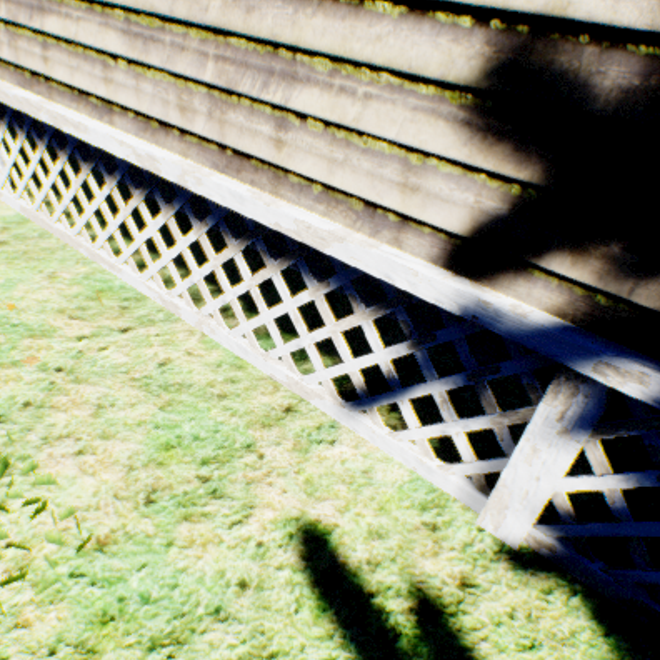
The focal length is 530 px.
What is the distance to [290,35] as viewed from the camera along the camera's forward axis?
2.29 metres

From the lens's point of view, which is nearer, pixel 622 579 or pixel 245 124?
pixel 622 579

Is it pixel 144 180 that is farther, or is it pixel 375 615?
pixel 144 180

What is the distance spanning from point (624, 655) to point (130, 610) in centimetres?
190

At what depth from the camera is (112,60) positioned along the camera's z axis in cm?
302

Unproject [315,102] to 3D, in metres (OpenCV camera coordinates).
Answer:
(-0.07, -0.95, 2.32)

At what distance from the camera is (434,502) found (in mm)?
2599

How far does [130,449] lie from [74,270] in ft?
6.35

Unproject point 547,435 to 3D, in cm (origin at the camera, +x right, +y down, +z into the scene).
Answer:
(85, 43, 219)

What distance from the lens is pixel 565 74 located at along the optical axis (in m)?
1.78

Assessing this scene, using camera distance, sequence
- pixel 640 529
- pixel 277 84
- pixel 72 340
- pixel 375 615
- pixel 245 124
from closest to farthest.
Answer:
1. pixel 375 615
2. pixel 640 529
3. pixel 277 84
4. pixel 245 124
5. pixel 72 340

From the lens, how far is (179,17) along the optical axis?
2621 mm

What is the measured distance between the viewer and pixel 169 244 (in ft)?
14.8

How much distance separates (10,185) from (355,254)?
4318 millimetres

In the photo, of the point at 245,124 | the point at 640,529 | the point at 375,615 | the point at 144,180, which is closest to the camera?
the point at 375,615

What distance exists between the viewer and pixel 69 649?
168 cm

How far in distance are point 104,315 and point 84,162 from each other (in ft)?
3.81

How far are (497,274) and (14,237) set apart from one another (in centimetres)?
379

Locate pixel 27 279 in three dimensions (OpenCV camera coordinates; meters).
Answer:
(-2.16, -0.36, 3.62)

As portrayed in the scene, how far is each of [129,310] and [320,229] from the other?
1769mm

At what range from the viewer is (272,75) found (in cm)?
241

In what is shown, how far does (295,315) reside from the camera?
9.66 feet

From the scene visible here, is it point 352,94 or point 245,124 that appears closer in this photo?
point 352,94
